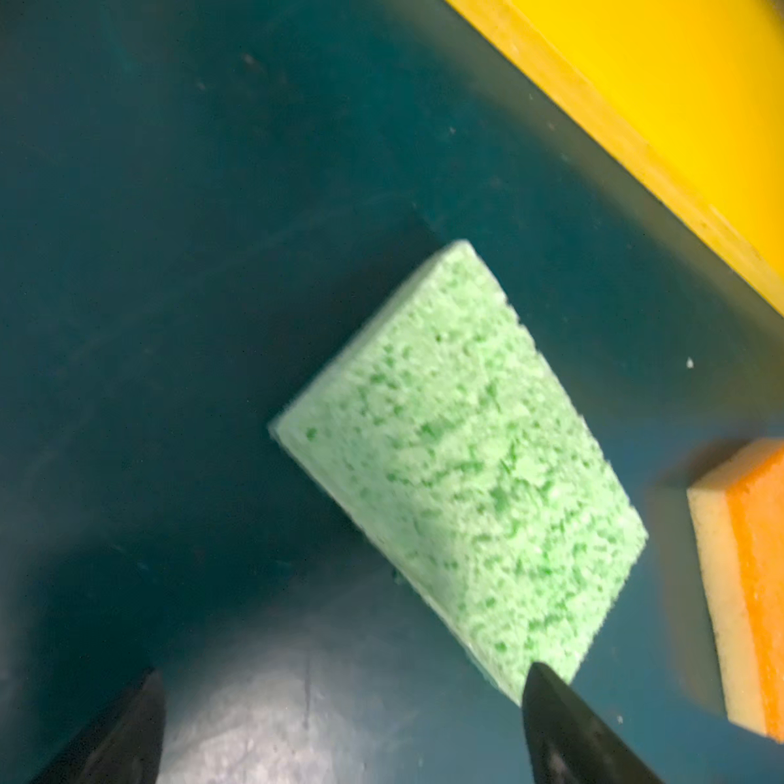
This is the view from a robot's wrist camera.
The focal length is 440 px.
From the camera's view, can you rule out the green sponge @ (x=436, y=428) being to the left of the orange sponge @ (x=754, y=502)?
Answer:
No
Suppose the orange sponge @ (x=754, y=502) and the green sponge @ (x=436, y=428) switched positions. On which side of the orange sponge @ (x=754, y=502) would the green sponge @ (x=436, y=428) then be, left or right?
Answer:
Right
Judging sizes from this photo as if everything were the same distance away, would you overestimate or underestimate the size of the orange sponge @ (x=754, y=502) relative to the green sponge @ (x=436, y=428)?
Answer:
Underestimate
